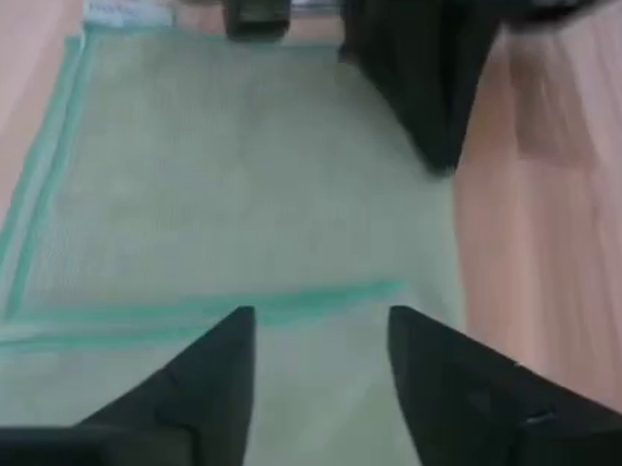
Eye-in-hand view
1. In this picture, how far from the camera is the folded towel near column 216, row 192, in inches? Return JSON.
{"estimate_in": 8.9}
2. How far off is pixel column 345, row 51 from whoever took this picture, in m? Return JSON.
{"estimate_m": 0.265}
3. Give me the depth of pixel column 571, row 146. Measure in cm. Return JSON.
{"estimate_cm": 25.2}
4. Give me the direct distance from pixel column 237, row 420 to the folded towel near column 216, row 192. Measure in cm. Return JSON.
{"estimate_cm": 16.0}
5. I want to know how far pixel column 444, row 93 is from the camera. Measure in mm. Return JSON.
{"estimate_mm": 223}
